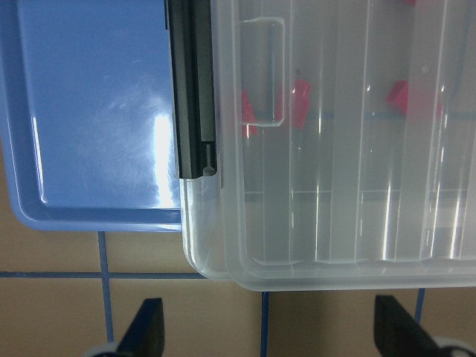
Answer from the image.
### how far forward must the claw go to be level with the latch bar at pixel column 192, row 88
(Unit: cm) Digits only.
12.9

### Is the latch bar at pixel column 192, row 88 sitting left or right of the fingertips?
left

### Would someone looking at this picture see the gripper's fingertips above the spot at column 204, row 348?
yes

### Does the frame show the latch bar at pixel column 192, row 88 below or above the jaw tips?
above

